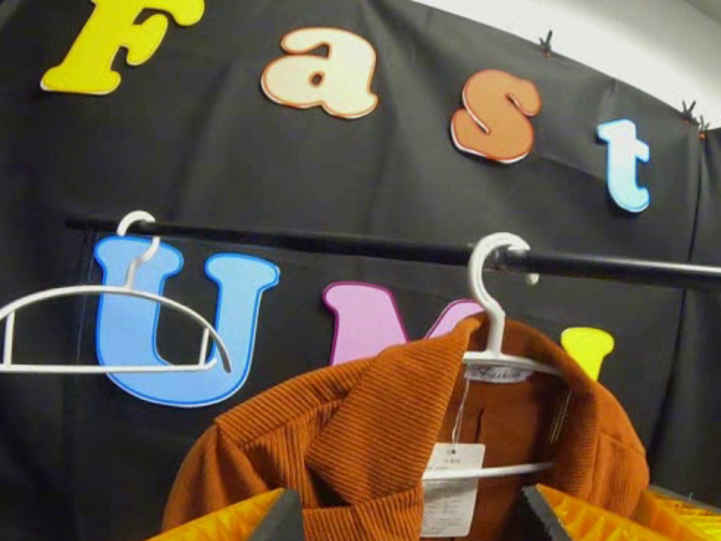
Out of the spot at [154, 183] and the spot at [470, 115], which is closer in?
The spot at [154, 183].
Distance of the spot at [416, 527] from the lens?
24.9 cm.
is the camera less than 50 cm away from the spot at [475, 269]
Yes.
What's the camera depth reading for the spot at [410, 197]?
85.9 cm.
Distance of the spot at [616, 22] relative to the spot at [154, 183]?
203.6 cm.
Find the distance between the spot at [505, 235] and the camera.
30.7 cm.
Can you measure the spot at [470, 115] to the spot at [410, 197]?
26.4 cm.
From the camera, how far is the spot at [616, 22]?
161.1 cm.
